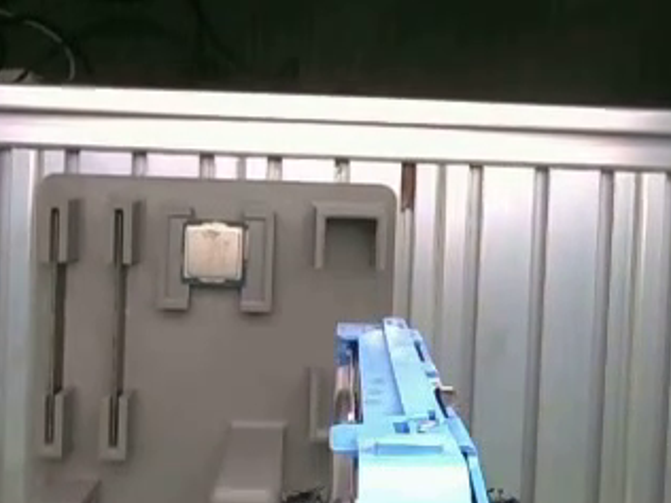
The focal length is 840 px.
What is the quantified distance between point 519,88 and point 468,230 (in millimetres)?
881

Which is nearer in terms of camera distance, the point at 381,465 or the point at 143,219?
the point at 381,465

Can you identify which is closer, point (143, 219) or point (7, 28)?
point (143, 219)

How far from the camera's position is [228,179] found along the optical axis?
1.613 feet

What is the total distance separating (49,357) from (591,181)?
0.334 m

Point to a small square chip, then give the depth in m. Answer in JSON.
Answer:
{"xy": [215, 251], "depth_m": 0.479}

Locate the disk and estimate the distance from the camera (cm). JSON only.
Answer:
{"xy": [402, 465], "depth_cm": 13.5}

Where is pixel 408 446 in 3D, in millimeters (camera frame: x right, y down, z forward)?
(12, 32, 139)

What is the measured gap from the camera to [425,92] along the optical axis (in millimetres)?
1317

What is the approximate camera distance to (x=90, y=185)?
1.589 feet

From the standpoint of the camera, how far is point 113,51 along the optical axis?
1300 millimetres

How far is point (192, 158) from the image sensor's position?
0.494 meters

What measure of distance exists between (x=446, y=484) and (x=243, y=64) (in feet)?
4.032

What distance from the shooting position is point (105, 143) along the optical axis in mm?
492

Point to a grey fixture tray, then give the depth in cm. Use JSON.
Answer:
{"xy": [211, 372], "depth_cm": 49.6}

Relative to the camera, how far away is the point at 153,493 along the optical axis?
50.1cm

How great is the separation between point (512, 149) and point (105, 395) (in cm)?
27.9

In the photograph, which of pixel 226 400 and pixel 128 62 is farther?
pixel 128 62

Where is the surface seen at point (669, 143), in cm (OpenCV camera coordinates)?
(20.1, -6.5, 50.1)

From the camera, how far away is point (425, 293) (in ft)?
1.655
